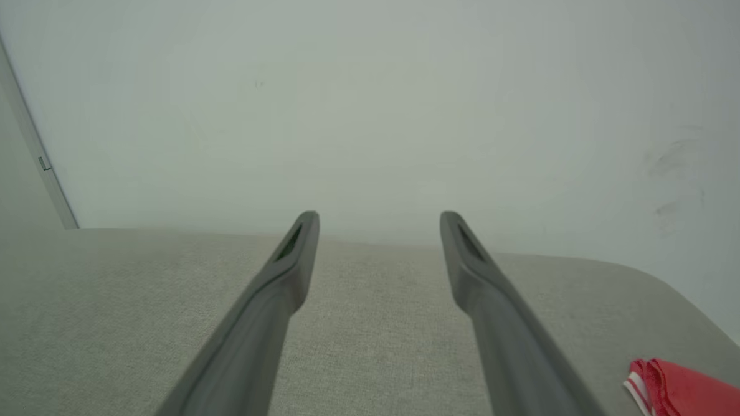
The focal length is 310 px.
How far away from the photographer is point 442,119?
1.772 ft

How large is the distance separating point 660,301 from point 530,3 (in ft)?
1.471

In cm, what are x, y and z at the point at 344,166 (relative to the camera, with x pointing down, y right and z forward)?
(-8.5, -5.2, 61.5)

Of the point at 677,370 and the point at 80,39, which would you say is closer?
the point at 677,370

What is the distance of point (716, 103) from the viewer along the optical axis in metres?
0.438

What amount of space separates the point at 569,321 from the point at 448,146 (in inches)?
13.53

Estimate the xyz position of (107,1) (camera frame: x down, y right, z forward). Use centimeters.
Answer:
(-42.1, -53.6, 59.2)

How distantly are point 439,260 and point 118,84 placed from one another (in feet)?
2.553

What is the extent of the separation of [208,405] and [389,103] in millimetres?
550

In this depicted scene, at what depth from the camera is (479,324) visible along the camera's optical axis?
76 millimetres

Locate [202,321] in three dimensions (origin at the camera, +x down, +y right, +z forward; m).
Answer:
(0.120, -0.177, 0.324)

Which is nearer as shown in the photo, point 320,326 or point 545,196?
point 320,326

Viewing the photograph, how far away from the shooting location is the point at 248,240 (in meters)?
0.522

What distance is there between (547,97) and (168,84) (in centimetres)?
73.7

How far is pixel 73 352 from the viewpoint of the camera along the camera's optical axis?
291 millimetres

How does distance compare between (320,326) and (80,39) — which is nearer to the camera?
(320,326)

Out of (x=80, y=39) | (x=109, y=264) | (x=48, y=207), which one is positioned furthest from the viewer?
(x=48, y=207)

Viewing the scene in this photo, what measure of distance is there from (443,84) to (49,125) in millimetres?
981

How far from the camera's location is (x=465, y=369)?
0.854ft

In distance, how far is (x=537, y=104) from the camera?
498 millimetres

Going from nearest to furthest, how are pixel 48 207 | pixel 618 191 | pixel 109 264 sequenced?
pixel 109 264
pixel 618 191
pixel 48 207

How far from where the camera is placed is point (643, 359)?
0.247m

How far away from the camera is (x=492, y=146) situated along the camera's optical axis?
0.540 metres
